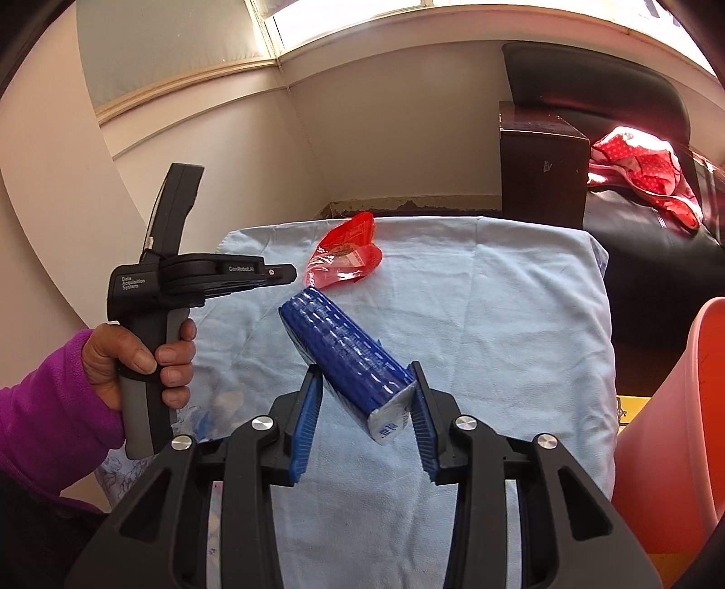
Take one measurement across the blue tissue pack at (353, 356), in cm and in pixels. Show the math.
Real span ≈ 2.6 cm
Edges: (326, 381), (373, 339)
Span in pixels = √((373 - 326)² + (381 - 339)²) = 63 px
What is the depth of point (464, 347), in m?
0.197
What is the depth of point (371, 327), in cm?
23.8
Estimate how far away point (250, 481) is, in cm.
5.3
